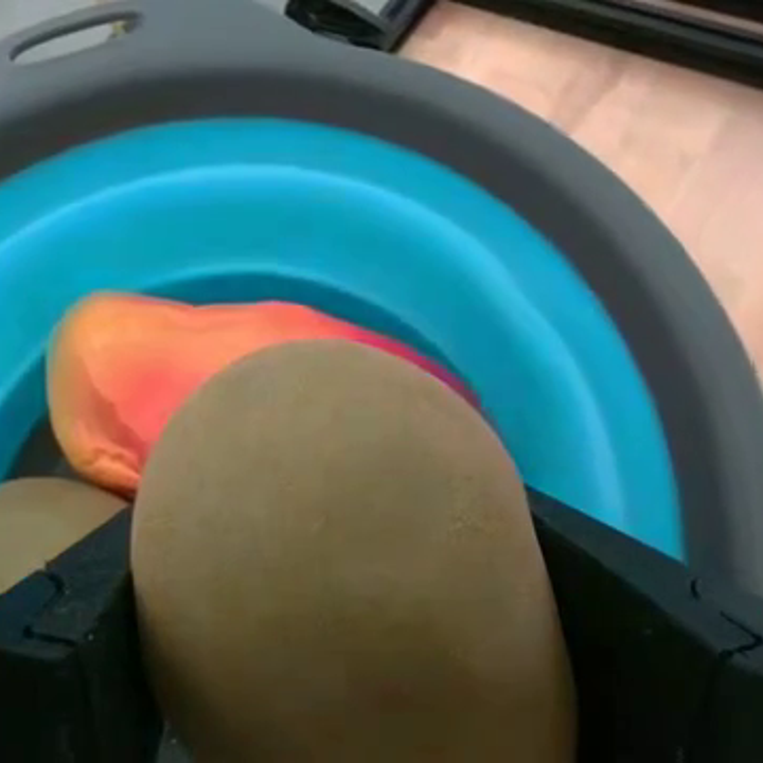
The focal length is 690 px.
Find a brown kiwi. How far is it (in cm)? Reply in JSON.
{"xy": [350, 626], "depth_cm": 6.9}
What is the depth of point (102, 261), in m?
0.170
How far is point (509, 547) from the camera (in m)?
0.075
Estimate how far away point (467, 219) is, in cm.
14.4
